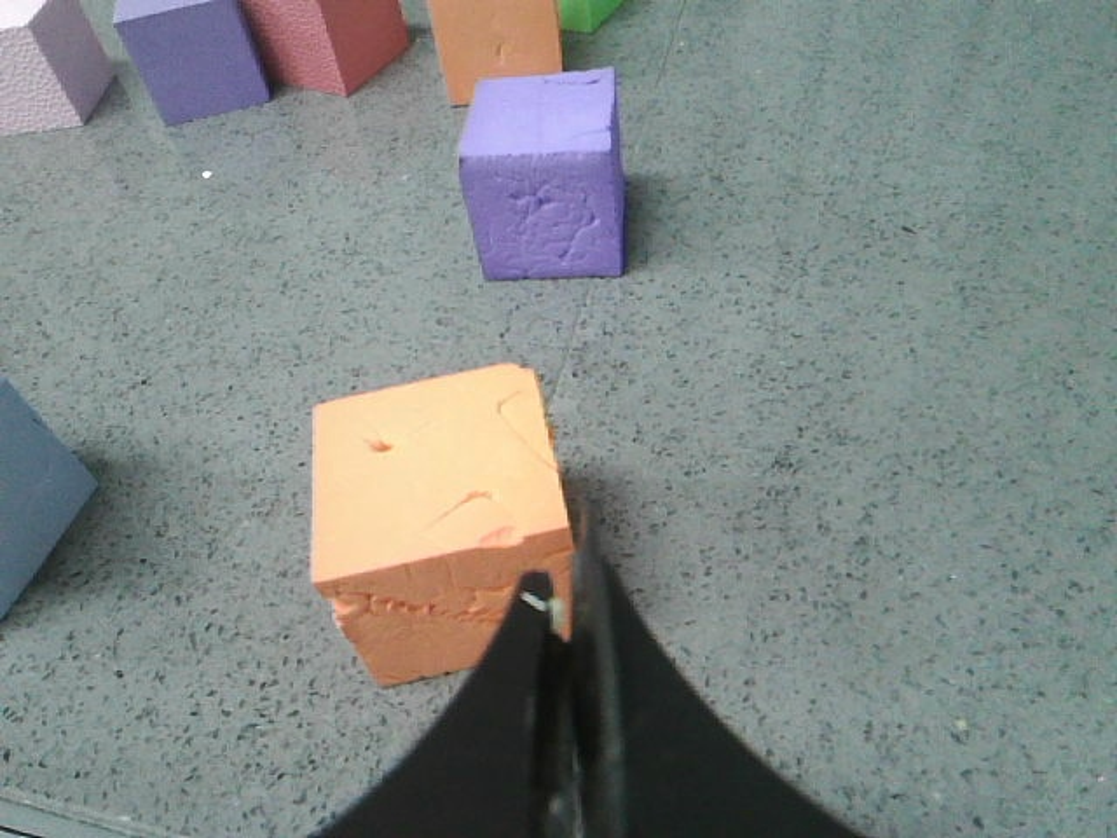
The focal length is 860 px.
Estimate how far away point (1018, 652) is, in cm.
23.4
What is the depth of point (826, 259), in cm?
34.8
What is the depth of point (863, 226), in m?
0.359
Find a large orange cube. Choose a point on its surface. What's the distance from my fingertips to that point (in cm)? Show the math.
Where the fingertips would meet: at (574, 634), depth ≈ 11.7 cm
Large orange cube: at (440, 505), depth ≈ 21.4 cm
Ahead = object depth − fingertip depth = 21.4 − 11.7 = 9.7 cm
Right of the fingertips ≈ -3.1 cm
Down from the fingertips ≈ -0.5 cm
Straight-line distance = √(ahead² + right² + down²) = √(9.7² + (-3.1)² + (-0.5)²) = 10.2 cm
